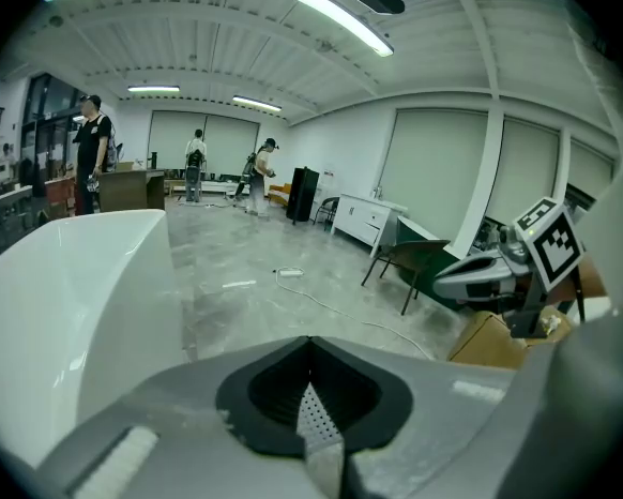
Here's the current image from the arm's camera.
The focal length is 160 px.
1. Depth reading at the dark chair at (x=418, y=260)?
approx. 108 centimeters
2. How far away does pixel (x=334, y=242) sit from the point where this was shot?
approx. 245 centimeters
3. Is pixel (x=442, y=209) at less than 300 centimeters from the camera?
yes
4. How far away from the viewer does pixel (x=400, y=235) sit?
approx. 171 centimeters
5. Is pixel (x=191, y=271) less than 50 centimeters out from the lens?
no
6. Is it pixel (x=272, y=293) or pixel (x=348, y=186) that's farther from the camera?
pixel (x=348, y=186)
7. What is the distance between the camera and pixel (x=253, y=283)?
approx. 115 centimeters
